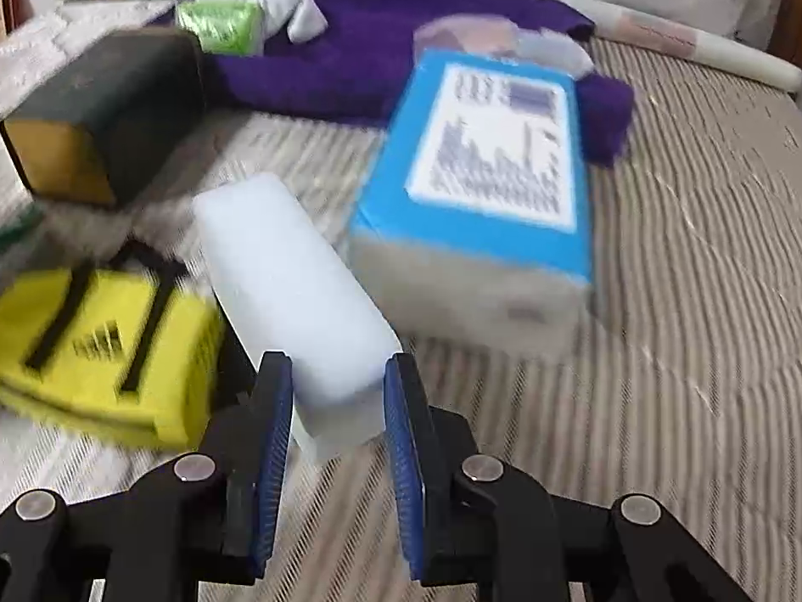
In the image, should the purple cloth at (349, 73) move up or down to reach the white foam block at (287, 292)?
Down

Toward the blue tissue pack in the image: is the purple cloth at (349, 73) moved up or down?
Down

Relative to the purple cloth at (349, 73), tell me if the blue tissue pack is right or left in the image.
Right

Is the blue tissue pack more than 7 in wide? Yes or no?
No

